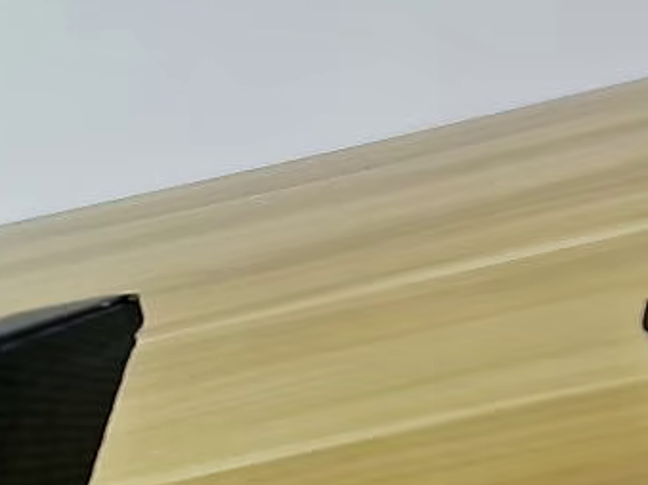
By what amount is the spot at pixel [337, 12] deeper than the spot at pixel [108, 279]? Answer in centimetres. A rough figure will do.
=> Around 12 centimetres.
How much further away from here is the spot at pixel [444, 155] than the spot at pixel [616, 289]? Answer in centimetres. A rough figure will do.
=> Around 25 centimetres.
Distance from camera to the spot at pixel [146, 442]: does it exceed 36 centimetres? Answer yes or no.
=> No.
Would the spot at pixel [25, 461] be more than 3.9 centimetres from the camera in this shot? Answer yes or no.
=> Yes.
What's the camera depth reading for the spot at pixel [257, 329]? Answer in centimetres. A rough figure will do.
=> Around 30 centimetres.
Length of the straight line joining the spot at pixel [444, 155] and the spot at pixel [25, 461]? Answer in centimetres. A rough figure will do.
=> Around 45 centimetres.
